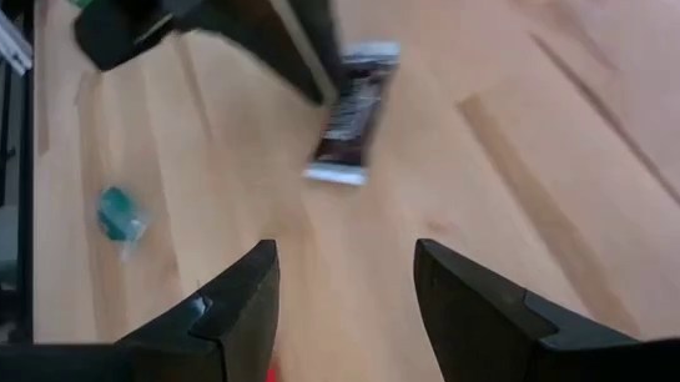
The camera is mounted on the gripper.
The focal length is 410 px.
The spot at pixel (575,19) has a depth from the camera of 7.1 inches.
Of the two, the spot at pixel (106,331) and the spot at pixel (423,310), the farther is the spot at pixel (106,331).
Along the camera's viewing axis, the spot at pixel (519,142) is 6.9 inches out.
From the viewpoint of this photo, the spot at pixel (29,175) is 13.5 inches away.
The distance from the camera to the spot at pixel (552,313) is 2.7 inches.
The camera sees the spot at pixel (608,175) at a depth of 6.2 inches.
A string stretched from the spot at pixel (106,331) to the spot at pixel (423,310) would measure 9.0 inches.
